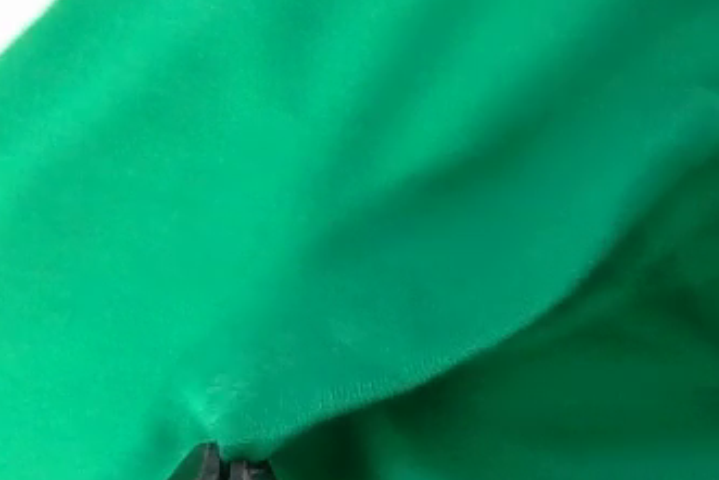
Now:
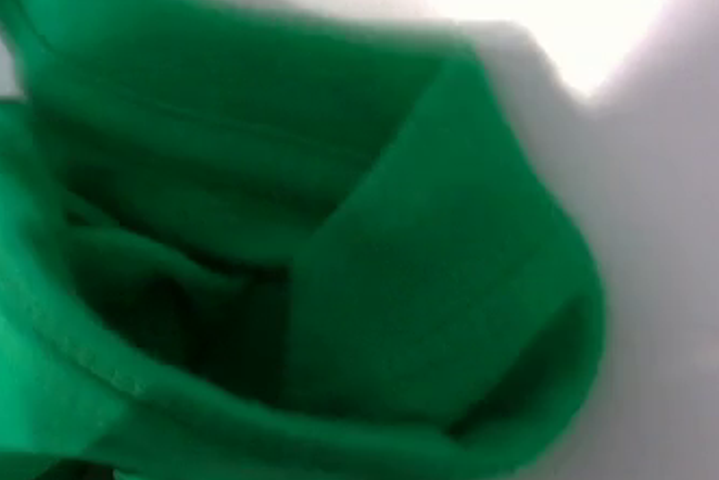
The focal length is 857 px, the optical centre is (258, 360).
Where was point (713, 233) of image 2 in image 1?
out of view
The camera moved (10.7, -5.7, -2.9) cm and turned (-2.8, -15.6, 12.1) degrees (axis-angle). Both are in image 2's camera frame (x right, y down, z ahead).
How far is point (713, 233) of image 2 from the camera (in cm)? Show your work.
Same point in image 1: out of view, so can't triangulate
Depth ≈ 9.6 cm
